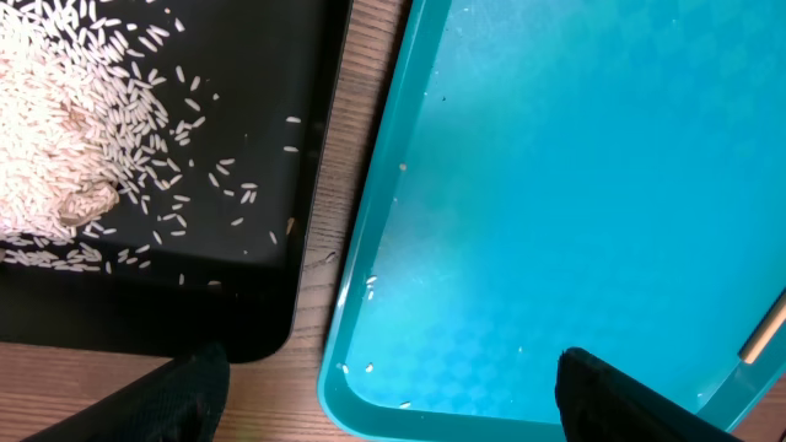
> Where does the rice at (49,136) sit relative to the end effector, in its frame, along all three axes?
A. 14.3 centimeters to the left; 3.2 centimeters up; 9.2 centimeters forward
B. 14.3 centimeters to the right; 3.2 centimeters down; 9.2 centimeters forward
C. 14.3 centimeters to the left; 3.2 centimeters down; 9.2 centimeters forward
D. 14.3 centimeters to the right; 3.2 centimeters up; 9.2 centimeters forward
A. 14.3 centimeters to the left; 3.2 centimeters up; 9.2 centimeters forward
